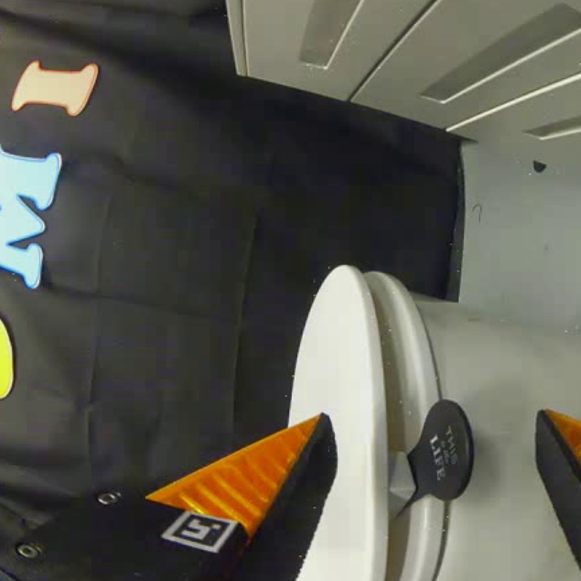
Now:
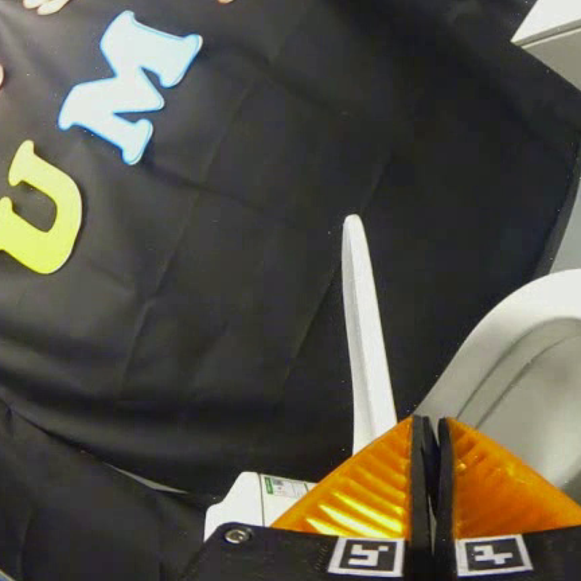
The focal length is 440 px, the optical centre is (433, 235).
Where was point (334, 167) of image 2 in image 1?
[205, 247]
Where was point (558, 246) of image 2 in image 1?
[461, 260]
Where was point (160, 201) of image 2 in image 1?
[68, 316]
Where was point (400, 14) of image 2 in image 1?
[230, 82]
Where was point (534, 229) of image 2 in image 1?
[433, 249]
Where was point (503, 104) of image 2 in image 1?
[356, 139]
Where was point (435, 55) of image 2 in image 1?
[274, 112]
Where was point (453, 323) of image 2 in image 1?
hidden
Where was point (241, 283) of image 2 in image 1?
[160, 374]
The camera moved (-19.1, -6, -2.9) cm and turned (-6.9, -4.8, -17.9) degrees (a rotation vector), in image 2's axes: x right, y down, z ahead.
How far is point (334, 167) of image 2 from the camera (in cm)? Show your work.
Match in image 1: (205, 247)
Lens distortion: too large to triangulate
Depth by eye ≈ 102.4 cm
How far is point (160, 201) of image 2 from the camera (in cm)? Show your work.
Match in image 1: (68, 316)
Lens distortion: too large to triangulate
Depth by eye ≈ 88.2 cm
